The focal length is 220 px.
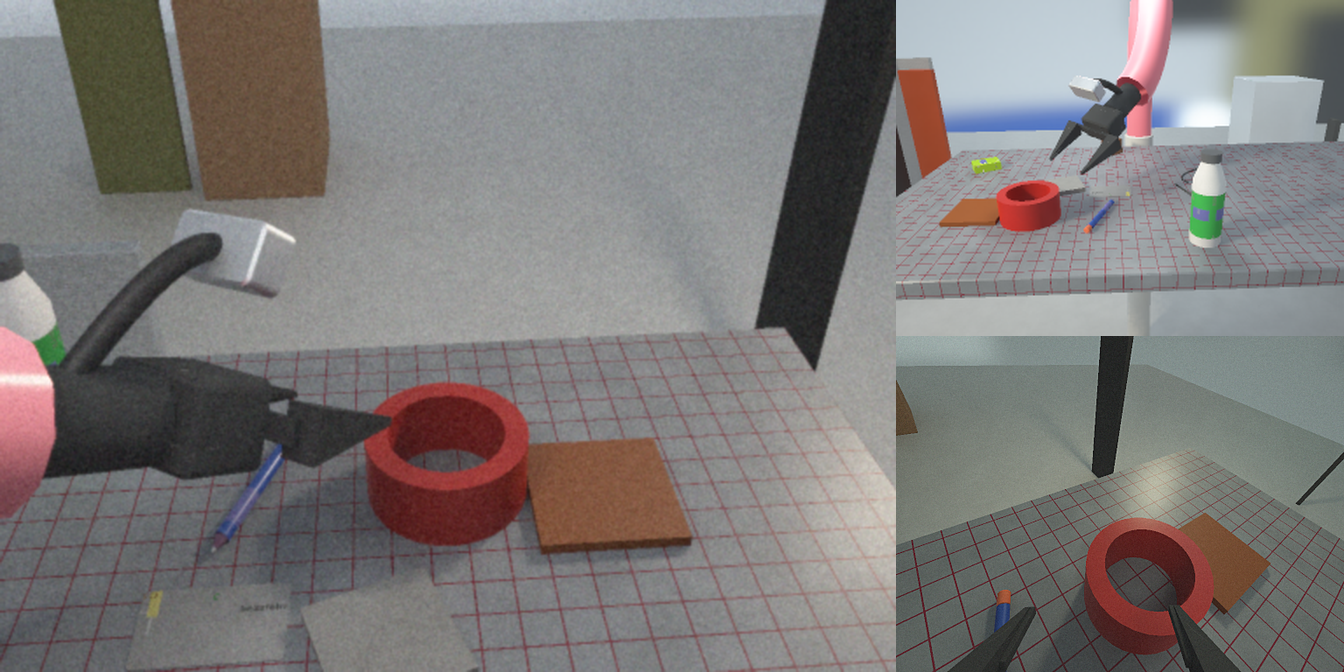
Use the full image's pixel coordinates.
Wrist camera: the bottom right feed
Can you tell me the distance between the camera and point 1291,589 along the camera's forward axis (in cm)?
24.3

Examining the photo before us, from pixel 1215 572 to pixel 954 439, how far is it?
2.395m

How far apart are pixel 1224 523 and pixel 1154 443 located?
2241 mm

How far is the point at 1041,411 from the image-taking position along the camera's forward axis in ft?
8.587

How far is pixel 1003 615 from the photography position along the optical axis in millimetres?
175

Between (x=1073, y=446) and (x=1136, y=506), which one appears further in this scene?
(x=1073, y=446)

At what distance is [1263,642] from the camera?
19.8 centimetres

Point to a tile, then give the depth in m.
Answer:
(1225,560), 0.248 m

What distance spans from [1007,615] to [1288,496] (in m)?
2.493

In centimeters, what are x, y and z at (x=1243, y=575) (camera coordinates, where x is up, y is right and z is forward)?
(-7.7, 13.3, 23.7)

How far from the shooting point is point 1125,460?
210.3cm

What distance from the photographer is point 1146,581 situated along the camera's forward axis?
22.5 centimetres

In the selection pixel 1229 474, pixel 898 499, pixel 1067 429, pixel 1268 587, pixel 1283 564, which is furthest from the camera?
pixel 1067 429

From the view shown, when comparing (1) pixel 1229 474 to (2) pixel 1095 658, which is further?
(1) pixel 1229 474

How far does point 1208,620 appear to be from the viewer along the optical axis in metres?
0.206

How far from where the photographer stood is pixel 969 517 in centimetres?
135.7

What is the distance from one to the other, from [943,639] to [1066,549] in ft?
0.385

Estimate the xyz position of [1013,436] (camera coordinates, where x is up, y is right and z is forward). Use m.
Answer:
(0.640, -1.017, 2.113)
